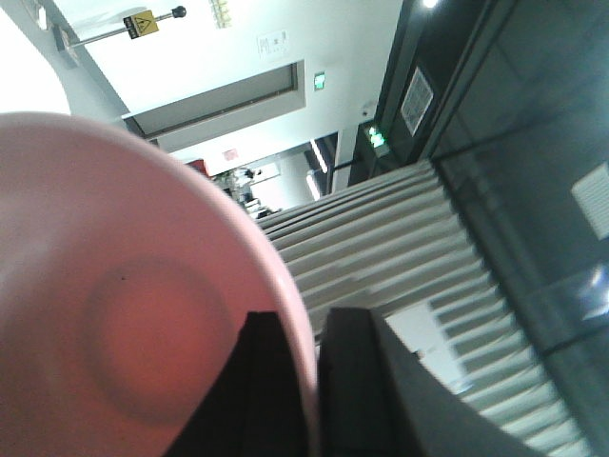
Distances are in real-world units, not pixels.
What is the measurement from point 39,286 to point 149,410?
0.177ft

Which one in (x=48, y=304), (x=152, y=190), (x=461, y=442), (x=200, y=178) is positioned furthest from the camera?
(x=48, y=304)

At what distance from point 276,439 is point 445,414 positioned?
28mm

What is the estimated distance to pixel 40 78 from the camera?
0.664 m

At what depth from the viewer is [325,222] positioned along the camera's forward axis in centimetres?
399.7

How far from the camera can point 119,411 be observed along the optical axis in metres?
0.156

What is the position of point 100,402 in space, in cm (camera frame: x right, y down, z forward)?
(-6.6, 6.1, 15.6)

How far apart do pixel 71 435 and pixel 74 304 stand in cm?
4.1

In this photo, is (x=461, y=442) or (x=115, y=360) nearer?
(x=461, y=442)

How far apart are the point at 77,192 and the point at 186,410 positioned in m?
0.077

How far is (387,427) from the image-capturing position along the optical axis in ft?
0.269

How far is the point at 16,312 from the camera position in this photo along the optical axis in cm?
14.9

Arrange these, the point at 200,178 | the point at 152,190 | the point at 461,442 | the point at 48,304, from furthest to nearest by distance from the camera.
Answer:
the point at 48,304, the point at 152,190, the point at 200,178, the point at 461,442

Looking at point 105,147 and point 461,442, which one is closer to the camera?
point 461,442

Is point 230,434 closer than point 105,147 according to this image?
Yes

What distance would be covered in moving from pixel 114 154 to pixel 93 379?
8.3 centimetres

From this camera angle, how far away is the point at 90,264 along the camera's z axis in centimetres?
15.4

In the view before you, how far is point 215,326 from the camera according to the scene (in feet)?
0.501

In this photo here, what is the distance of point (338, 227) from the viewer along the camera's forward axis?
400.2 cm

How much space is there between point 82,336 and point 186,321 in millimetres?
35

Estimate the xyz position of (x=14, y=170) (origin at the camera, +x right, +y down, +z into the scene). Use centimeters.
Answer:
(-7.4, -1.2, 12.1)

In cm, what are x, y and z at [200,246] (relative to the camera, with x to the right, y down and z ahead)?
(-3.1, 0.9, 14.2)

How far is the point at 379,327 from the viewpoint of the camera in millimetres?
104
